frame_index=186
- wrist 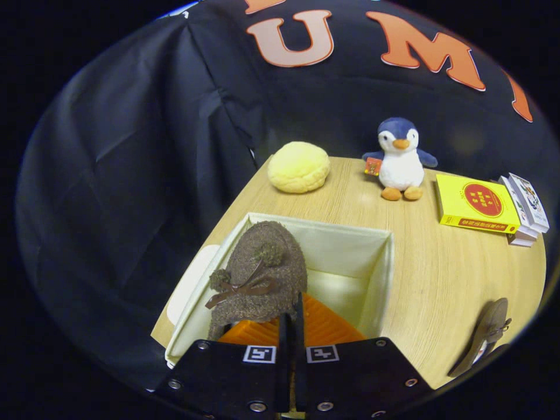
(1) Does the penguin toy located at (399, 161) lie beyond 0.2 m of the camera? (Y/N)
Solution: Y
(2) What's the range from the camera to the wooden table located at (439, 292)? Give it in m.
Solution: It's about 0.236 m away.
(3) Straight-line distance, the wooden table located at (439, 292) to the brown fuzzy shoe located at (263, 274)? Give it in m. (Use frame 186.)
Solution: Straight line: 0.355 m.
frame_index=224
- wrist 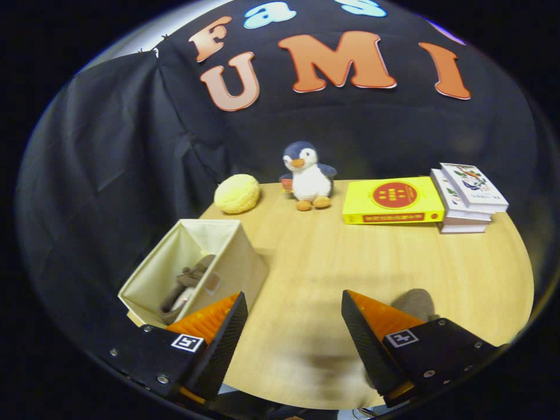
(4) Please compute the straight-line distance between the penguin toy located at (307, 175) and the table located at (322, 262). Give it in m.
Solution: Close to 0.288 m.
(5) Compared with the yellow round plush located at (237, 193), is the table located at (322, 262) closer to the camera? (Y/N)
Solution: Y
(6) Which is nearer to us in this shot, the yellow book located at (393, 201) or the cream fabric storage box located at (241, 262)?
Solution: Looks like the cream fabric storage box.
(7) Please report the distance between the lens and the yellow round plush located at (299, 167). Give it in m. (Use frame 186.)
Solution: Estimated at 0.446 m.
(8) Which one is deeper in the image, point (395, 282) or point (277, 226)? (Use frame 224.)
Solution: It would be point (277, 226).
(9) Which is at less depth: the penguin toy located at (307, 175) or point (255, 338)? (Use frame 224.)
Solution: Looks like point (255, 338).
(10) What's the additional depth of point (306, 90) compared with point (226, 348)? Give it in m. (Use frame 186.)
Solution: 0.501 m farther.
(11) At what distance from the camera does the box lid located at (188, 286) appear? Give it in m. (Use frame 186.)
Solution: About 0.351 m from the camera.
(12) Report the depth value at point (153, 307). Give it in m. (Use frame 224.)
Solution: That's 0.304 m.
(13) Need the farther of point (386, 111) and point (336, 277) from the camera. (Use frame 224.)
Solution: Point (386, 111) lies farther out.
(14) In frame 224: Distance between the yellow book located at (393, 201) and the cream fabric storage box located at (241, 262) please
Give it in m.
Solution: That's roughly 0.397 m.
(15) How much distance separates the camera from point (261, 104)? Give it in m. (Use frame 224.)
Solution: 0.678 m or so.
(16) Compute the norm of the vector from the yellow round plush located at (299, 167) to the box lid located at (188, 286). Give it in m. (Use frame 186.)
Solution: The distance is about 0.401 m.
